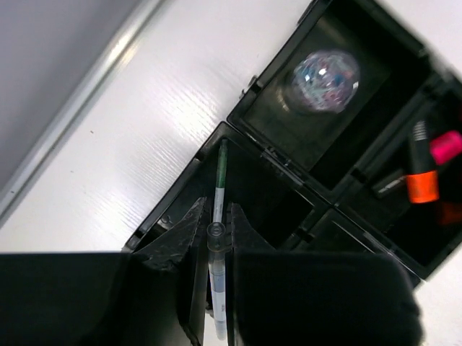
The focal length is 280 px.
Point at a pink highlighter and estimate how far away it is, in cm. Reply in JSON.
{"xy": [445, 147], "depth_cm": 30.5}
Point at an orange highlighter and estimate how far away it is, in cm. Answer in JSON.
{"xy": [422, 176], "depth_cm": 29.3}
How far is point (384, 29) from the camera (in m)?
0.26
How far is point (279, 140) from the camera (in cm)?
31.5
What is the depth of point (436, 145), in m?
0.31
